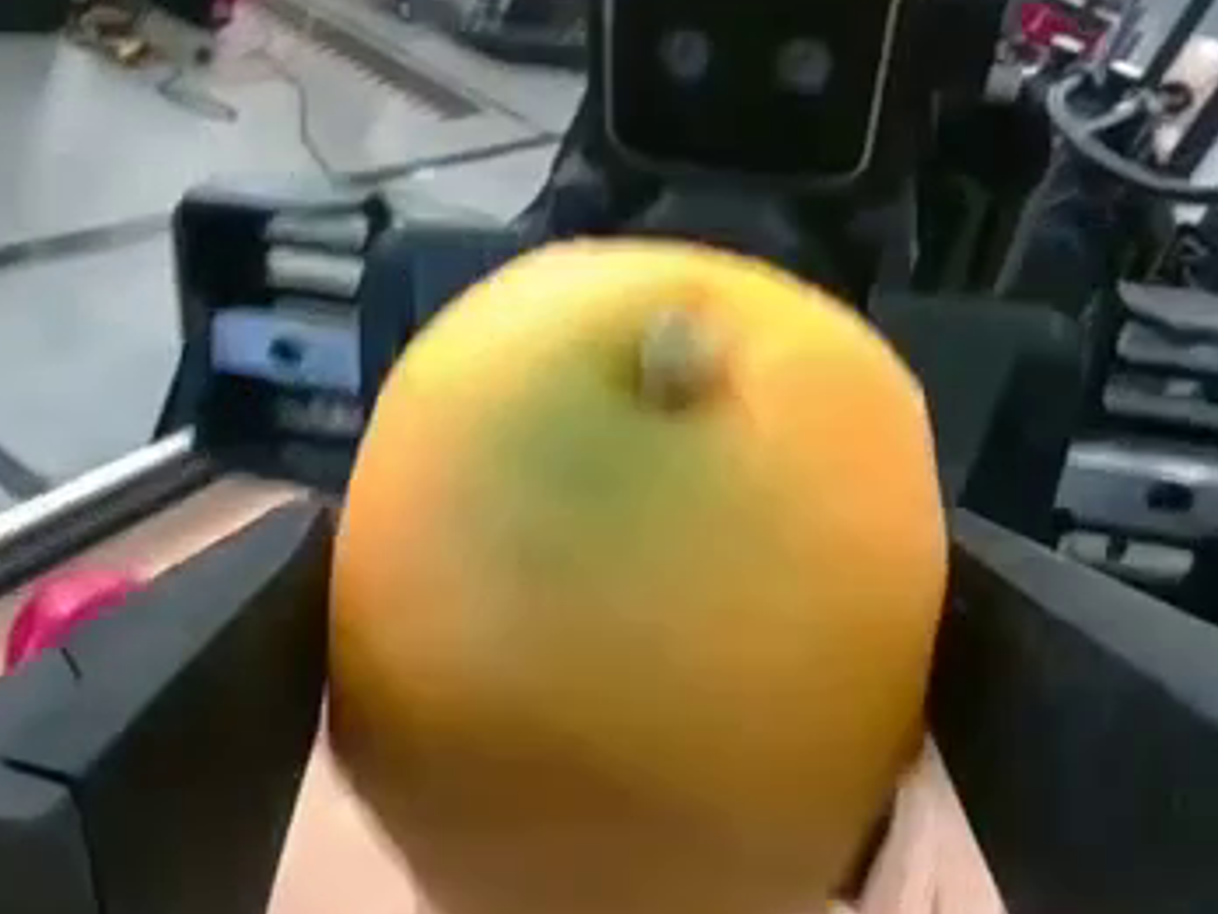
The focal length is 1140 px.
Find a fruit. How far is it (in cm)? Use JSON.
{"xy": [638, 558], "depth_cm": 8.1}
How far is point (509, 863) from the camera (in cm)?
8.7
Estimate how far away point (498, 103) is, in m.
5.03
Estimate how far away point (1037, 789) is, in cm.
8.3
